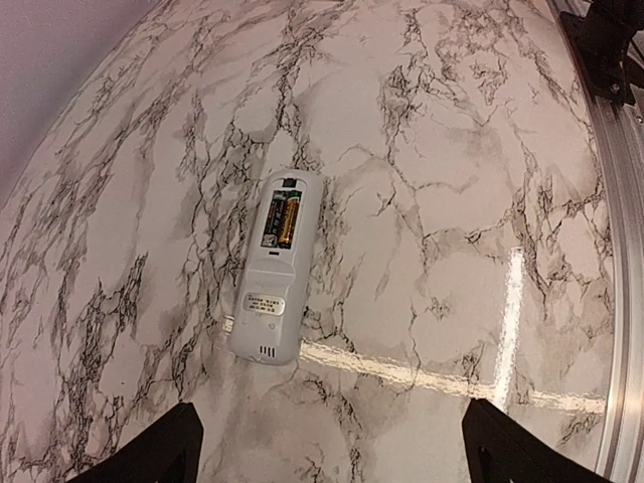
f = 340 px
Is the surface at column 179, row 426 nearer to the point the photo was taken from than the surface at column 265, row 253? Return JSON. -> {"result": true}
Quick one: depth of the surface at column 34, row 210 in inches? Return JSON. -> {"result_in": 12.3}
Which object lies further away from the lens, the surface at column 254, row 125 or the surface at column 174, row 386? Return JSON. -> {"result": "surface at column 254, row 125"}
What is the true 3D distance from the surface at column 424, row 461 to the surface at column 179, row 426 in inches? Return JSON. -> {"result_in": 6.5}
Which is farther away in this picture, the surface at column 424, row 461 or the surface at column 106, row 280? Return JSON. -> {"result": "surface at column 106, row 280"}
Measure how far the surface at column 34, row 210 and the surface at column 106, row 280 are from each other. Use inches. Return JSON. -> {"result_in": 7.5}
